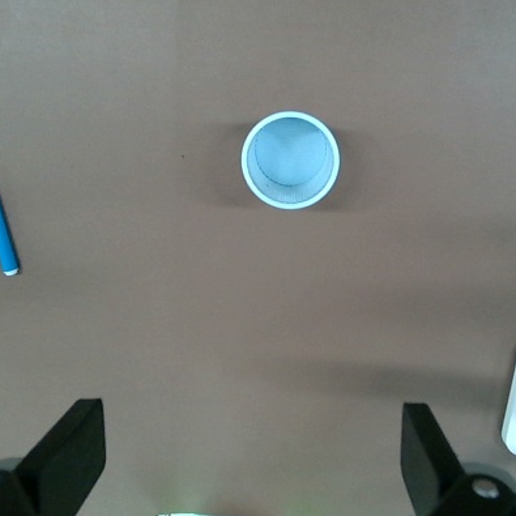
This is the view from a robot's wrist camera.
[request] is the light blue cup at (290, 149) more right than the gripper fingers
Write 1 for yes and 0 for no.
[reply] 1
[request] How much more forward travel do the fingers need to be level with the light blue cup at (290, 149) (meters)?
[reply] 0.403
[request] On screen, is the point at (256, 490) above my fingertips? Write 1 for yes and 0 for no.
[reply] 0
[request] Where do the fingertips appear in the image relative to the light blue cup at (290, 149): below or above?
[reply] below
